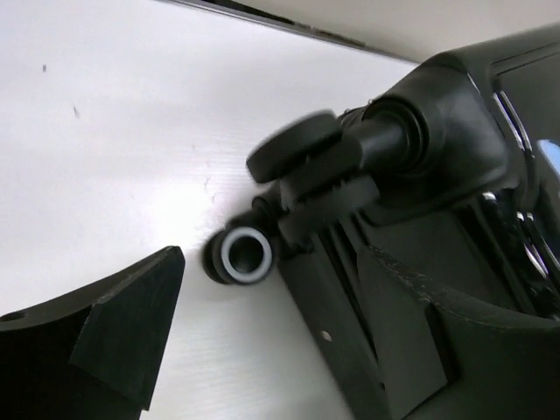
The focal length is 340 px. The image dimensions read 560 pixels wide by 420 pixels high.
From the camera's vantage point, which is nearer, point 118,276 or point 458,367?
point 458,367

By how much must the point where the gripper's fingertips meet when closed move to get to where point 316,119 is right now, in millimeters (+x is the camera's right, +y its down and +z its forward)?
(22, -62, 14)

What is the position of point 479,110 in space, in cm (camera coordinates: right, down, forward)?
(9.9, -5.3, 17.1)

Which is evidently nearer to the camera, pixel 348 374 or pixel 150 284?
pixel 150 284

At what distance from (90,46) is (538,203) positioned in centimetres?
39.7

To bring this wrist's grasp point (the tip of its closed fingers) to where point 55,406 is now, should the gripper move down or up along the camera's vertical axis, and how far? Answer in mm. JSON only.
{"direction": "down", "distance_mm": 24}

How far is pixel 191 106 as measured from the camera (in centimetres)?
36.6

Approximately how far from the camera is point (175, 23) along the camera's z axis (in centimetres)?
38.9

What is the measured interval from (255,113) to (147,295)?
32.3 cm

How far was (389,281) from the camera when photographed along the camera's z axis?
0.107m

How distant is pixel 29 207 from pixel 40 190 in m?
0.017

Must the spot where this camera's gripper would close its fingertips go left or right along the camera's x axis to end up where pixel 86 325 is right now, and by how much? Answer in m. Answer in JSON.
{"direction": "left", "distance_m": 0.039}

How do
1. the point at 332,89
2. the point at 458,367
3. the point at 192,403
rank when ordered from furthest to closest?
1. the point at 332,89
2. the point at 192,403
3. the point at 458,367

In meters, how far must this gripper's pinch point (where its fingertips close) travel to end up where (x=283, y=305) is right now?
0.208

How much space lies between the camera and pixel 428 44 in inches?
20.63

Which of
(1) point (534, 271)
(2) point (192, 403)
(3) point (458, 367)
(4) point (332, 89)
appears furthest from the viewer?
(4) point (332, 89)

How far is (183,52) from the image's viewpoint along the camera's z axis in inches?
15.03

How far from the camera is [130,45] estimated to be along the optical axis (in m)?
0.357

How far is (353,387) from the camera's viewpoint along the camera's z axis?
311 mm

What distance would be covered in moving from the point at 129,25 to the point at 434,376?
423 millimetres

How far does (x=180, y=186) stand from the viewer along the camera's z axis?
33.5 cm

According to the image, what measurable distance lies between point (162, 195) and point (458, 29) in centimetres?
48.8

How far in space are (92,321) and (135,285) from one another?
23mm

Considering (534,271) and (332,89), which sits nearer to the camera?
(534,271)

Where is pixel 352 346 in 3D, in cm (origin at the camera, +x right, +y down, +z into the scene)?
(5.7, 10.8, 28.0)

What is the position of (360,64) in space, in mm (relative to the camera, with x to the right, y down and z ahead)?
(117, -225, 508)

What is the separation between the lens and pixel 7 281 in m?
0.258
